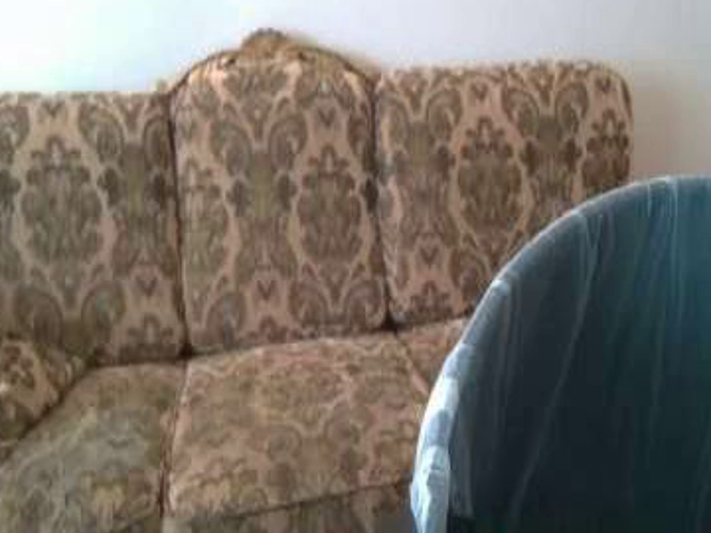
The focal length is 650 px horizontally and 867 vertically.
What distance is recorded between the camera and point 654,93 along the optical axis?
2.172 meters

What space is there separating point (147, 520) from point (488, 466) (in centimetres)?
104.7

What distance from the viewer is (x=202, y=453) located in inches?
50.40

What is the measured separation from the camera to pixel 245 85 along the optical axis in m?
1.728

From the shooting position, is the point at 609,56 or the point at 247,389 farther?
the point at 609,56

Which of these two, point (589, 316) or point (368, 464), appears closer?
point (589, 316)

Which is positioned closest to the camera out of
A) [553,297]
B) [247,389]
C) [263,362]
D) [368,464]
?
[553,297]

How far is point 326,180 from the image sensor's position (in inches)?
68.75

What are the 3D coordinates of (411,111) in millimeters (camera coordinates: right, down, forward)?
(155, -316, 1769)

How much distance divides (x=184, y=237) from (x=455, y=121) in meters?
0.760

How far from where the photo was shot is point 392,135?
5.807 ft

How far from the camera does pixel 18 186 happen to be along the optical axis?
1.620m

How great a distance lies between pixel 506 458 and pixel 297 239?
1.502 metres

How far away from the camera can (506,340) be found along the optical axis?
24.2 cm

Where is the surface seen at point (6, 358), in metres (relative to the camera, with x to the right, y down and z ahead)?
(-0.751, 0.150, 1.419)

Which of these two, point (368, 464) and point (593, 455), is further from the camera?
point (368, 464)

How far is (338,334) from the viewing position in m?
1.745

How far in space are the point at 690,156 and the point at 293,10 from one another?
1410mm

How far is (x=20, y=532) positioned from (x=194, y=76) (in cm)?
97.1

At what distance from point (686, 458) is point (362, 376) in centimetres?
122.9

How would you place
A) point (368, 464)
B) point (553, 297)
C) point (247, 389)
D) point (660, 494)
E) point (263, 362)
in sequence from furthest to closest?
point (263, 362)
point (247, 389)
point (368, 464)
point (660, 494)
point (553, 297)

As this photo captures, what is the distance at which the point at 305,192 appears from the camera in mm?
1736

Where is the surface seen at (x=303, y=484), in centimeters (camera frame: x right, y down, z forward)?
(-9.5, 30.0, 117.0)
